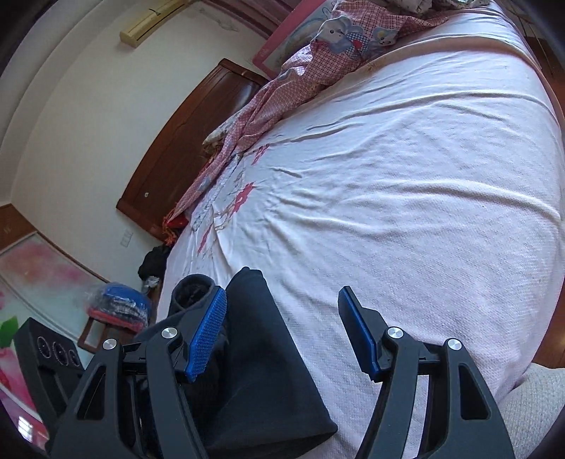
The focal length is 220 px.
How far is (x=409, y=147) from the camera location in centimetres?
19.1

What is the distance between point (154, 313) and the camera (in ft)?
3.74

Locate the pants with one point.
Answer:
(257,367)

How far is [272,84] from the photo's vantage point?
0.73 m

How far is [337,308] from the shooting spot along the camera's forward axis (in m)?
0.17

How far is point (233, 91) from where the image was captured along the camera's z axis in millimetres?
1683

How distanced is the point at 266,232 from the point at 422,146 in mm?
255

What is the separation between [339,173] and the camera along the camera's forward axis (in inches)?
10.63

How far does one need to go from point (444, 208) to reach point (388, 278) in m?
0.07

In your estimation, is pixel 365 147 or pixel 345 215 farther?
pixel 365 147

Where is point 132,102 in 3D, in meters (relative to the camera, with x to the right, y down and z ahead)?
(-1.429, -1.271, 1.389)

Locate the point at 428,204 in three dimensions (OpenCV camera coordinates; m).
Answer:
(0.119, -0.026, 0.149)

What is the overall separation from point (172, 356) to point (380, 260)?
158 mm

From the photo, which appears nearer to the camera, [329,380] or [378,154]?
[329,380]

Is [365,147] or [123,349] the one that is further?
[365,147]

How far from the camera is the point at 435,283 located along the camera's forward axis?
119 mm

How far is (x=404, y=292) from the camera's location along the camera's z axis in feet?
0.44

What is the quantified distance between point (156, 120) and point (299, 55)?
1.65 m
